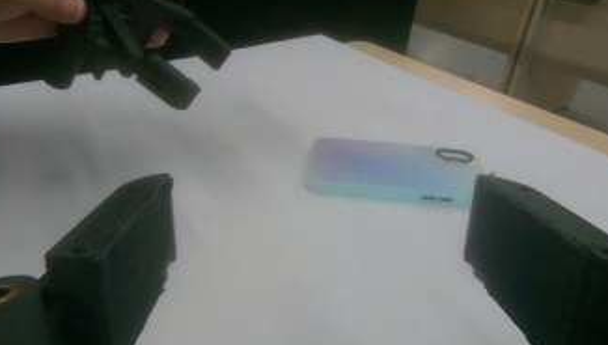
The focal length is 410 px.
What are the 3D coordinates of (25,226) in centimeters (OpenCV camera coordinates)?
(-20.1, 3.9, 28.1)

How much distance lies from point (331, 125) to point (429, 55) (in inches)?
94.40

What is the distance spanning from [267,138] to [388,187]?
131mm

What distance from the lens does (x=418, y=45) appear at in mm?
2659

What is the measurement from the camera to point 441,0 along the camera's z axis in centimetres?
183.0

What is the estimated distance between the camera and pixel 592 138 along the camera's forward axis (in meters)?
0.467

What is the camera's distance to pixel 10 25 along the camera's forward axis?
0.281 meters

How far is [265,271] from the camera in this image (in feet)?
0.845

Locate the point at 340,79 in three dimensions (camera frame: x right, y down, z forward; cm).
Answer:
(4.7, -12.4, 54.0)

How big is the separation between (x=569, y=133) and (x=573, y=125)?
0.084 ft

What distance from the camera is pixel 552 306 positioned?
0.076 m

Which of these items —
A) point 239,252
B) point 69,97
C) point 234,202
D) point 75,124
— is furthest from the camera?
point 69,97

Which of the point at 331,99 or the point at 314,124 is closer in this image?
the point at 314,124

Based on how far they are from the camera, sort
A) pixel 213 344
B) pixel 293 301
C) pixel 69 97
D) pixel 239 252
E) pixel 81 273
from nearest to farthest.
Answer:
pixel 81 273, pixel 213 344, pixel 293 301, pixel 239 252, pixel 69 97

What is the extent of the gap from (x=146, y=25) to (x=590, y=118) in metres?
2.190

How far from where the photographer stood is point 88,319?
64 millimetres

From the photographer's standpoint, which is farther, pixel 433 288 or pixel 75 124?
pixel 75 124

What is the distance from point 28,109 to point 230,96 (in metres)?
0.223

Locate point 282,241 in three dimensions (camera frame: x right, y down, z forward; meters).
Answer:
(-0.015, 0.048, 0.281)

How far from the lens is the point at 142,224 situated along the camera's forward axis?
7.7 centimetres

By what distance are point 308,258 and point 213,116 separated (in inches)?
8.94

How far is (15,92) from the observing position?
18.35 inches

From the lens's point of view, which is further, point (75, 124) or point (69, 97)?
point (69, 97)
